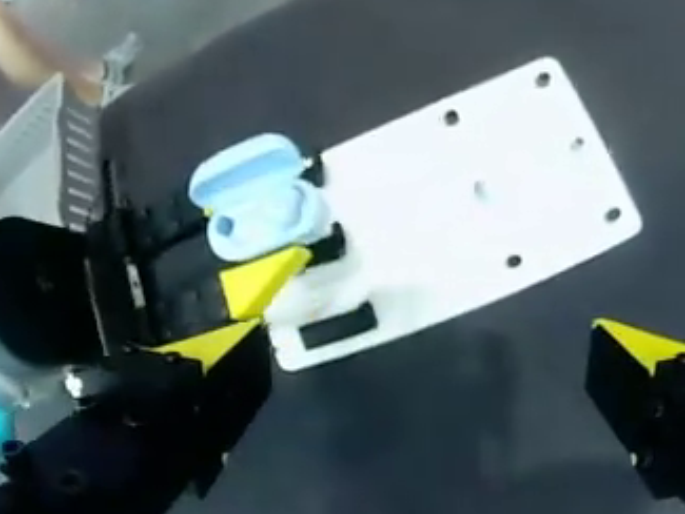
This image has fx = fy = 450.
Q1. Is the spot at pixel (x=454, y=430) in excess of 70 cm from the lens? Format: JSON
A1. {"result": false}

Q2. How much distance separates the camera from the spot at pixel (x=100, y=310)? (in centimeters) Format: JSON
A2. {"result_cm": 20.2}

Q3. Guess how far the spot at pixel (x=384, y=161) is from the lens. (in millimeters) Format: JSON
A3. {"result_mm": 341}

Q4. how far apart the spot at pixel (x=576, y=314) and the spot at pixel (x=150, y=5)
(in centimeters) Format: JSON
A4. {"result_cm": 191.9}

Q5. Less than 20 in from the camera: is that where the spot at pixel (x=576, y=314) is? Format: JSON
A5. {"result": true}

